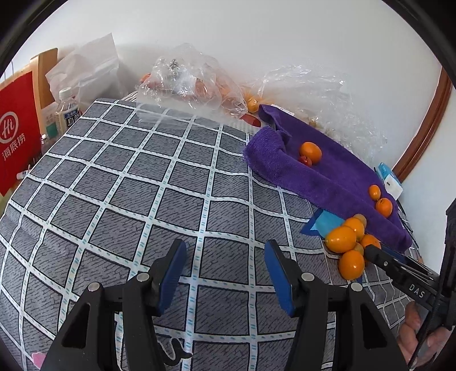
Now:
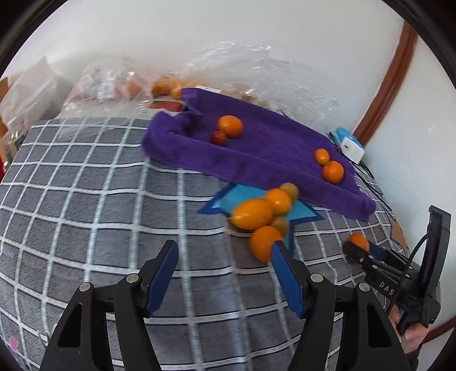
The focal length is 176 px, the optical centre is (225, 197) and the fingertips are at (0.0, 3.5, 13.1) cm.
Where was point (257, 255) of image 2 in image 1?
[345, 275]
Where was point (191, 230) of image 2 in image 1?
[297, 248]
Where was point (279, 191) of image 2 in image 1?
[357, 221]
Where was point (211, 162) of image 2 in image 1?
[309, 186]
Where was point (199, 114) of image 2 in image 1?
[290, 135]
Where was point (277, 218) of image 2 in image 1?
[357, 245]
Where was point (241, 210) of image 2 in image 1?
[335, 234]
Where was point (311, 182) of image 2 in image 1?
[374, 215]
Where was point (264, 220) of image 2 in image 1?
[351, 245]
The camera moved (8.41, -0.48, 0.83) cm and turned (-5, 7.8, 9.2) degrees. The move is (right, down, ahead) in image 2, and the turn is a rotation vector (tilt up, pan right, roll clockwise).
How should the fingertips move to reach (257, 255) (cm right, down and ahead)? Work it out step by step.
In image 1: (345, 275)
Lens distortion: too large to triangulate
Depth ≈ 14.7 cm
Right of the camera ≈ 2.8 cm
Down from the camera ≈ 5.1 cm
Offset = (right, down, depth) - fingertips = (2.8, 5.1, 14.7) - (0.0, 3.5, 13.1) = (2.8, 1.6, 1.6) cm
Between the fingers? no
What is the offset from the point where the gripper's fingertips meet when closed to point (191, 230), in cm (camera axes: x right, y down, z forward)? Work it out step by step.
In image 1: (297, 248)
Lens distortion: too large to triangulate
Depth ≈ 15.4 cm
Right of the camera = (x - centre x) * depth / focal length = (191 - 225) * 15.4 / 176 = -3.0 cm
Down from the camera = (y - centre y) * depth / focal length = (230 - 197) * 15.4 / 176 = 2.9 cm
Offset = (right, down, depth) - fingertips = (-3.0, 2.9, 15.4) - (0.0, 3.5, 13.1) = (-3.0, -0.6, 2.3) cm
Between the fingers? no
